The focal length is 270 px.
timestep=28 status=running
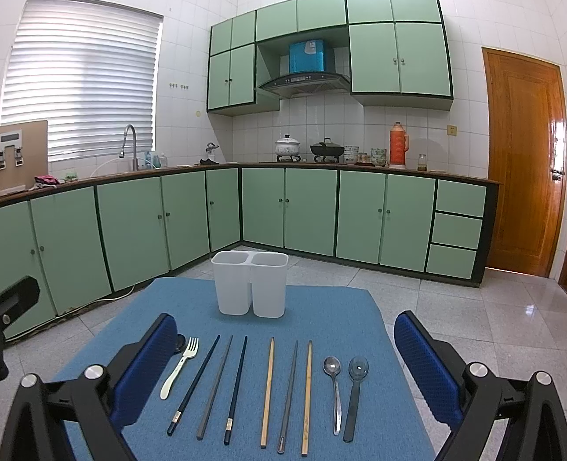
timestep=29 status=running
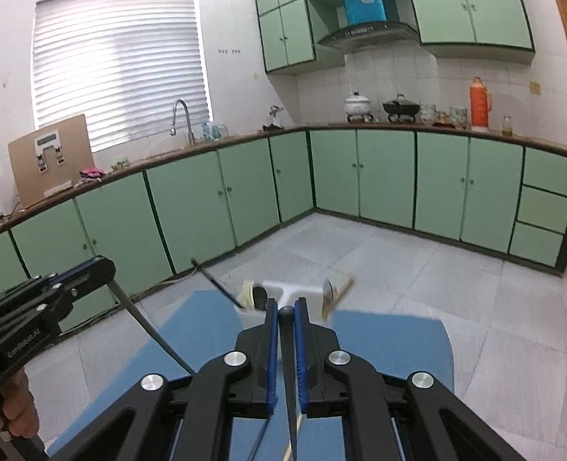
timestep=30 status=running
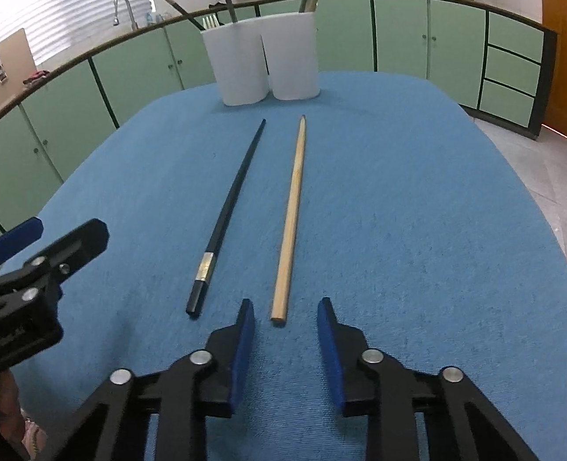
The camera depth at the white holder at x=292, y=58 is 0.3 m.
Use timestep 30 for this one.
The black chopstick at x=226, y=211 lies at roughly 0.2 m from the camera.
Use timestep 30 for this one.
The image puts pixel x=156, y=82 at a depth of 1.3 m.
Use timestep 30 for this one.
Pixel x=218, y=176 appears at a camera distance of 0.2 m.
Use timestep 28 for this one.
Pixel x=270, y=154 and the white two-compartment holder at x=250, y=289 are 2.5 m apart.
